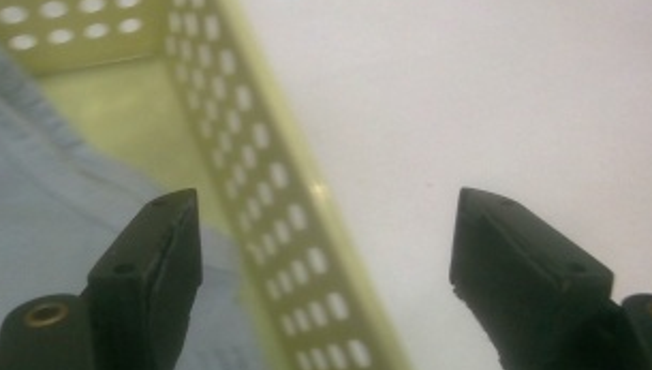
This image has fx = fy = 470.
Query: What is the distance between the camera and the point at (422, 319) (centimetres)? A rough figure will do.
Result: Around 23 centimetres
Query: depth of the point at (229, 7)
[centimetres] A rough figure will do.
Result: Around 15 centimetres
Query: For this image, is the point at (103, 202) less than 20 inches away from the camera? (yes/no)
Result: Yes
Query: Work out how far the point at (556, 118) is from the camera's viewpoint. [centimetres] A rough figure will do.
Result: Around 32 centimetres
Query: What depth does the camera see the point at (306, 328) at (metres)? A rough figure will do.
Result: Around 0.17 metres
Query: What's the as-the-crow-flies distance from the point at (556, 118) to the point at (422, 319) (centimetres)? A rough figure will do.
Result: Around 18 centimetres
